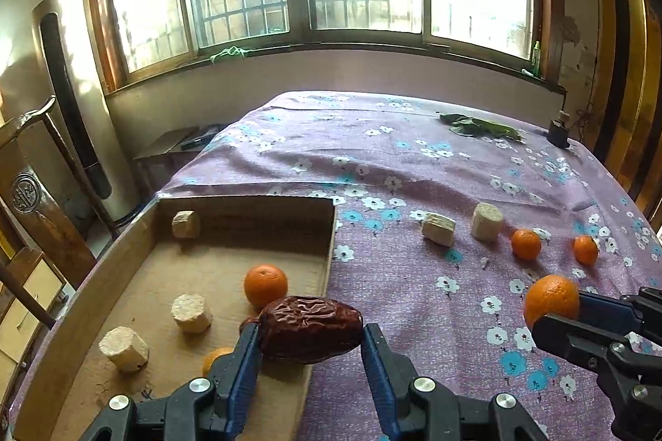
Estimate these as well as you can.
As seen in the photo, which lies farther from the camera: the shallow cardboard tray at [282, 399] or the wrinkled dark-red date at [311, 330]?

The shallow cardboard tray is more distant.

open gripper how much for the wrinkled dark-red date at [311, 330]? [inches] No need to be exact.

1in, roughly.

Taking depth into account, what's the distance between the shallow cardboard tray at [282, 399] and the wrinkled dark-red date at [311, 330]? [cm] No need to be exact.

I'd say 9cm.

